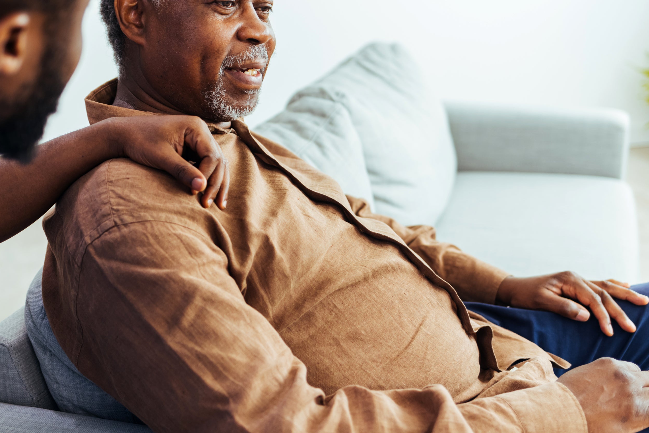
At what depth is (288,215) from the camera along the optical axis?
113cm

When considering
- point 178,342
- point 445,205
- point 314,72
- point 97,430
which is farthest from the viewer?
point 314,72

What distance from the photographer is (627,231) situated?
83.1 inches

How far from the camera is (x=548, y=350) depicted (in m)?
1.39

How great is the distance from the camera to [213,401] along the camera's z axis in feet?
2.65

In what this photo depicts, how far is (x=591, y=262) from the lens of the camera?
74.7 inches

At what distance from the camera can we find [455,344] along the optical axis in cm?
117

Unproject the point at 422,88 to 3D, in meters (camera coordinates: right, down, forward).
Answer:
(0.32, -0.42, 2.42)

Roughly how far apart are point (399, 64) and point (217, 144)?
4.82 feet

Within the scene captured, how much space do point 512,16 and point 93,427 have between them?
3439mm

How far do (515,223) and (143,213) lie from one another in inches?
57.0

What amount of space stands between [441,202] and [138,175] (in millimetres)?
1418

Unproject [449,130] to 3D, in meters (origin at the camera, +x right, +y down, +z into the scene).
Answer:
(0.44, -0.31, 2.62)

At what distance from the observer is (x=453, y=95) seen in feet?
13.0

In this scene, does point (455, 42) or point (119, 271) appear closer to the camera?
point (119, 271)

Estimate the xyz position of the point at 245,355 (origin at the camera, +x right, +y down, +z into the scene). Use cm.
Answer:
(-9, 16, 82)

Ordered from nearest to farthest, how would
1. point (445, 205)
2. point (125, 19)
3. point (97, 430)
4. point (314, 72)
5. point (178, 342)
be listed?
1. point (178, 342)
2. point (97, 430)
3. point (125, 19)
4. point (445, 205)
5. point (314, 72)

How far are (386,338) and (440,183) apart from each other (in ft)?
4.00

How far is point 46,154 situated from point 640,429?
91cm

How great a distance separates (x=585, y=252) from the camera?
6.39ft

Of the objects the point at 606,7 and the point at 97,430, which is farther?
the point at 606,7

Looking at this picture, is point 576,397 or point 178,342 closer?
point 178,342

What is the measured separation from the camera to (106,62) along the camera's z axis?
3214 mm
